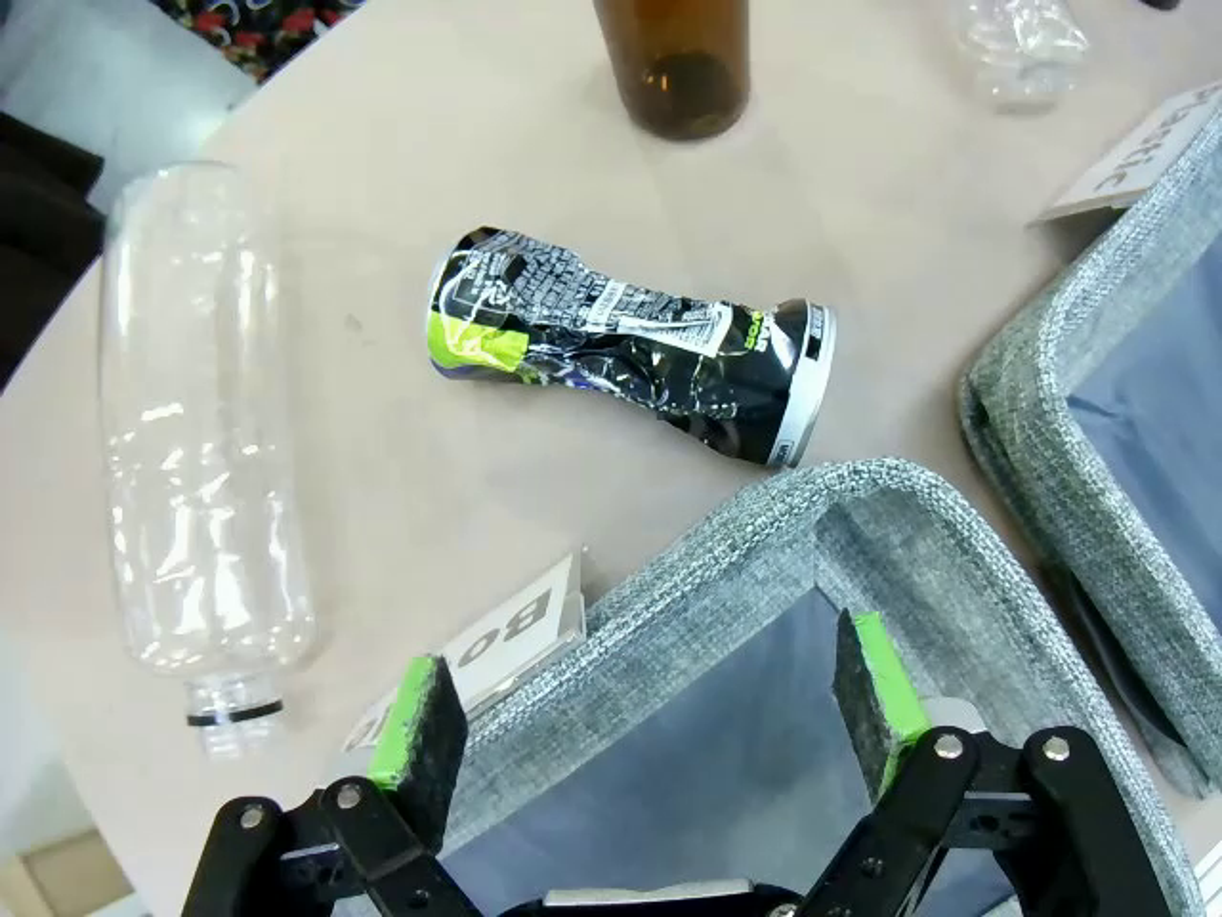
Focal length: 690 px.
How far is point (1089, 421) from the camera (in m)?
0.218
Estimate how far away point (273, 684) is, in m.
0.251
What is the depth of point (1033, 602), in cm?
15.0
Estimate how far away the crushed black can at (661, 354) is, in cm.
21.1
